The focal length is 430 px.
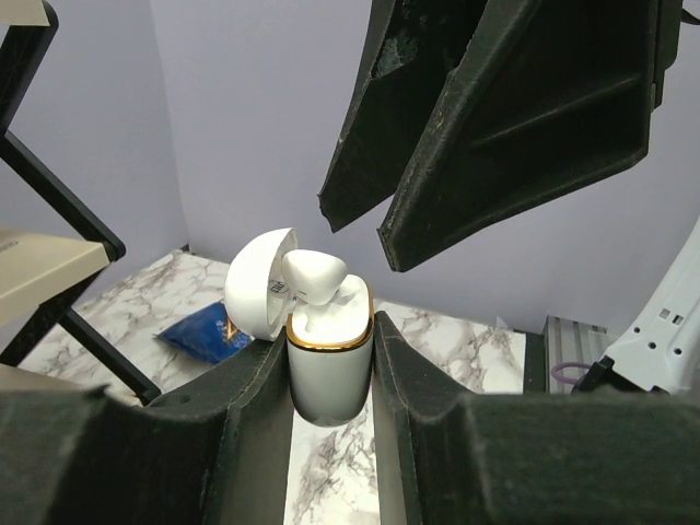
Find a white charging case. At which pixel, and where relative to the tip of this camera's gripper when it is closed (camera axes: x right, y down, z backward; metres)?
(329, 366), offset (0.001, 0.005, 0.047)

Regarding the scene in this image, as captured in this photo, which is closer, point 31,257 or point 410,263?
point 410,263

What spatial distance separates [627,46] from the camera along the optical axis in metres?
0.11

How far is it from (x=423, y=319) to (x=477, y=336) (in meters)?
0.09

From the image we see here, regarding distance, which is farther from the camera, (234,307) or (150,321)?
(150,321)

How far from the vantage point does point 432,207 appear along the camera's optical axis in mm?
112

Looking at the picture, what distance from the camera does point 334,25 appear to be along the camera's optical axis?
2.086 ft

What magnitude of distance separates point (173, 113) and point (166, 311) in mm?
382

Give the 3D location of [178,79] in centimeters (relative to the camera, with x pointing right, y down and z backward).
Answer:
(-31.7, -34.3, -77.4)

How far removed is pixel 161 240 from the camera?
0.87 meters

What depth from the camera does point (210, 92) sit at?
30.03 inches

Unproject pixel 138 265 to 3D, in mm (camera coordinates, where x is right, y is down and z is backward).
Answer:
(-417, -5, -828)

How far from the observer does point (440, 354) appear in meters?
0.64

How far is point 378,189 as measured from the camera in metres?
0.15

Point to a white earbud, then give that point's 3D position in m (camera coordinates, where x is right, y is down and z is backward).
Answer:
(315, 275), at (-0.010, 0.002, -0.114)

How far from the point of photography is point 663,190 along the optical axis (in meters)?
0.57

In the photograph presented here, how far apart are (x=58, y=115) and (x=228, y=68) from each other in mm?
271

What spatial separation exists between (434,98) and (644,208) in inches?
22.92
